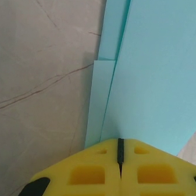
* **the paper near column 174, row 42 from fingertips, gripper axes:** right: 25 mm, up: 37 mm and forward: 30 mm
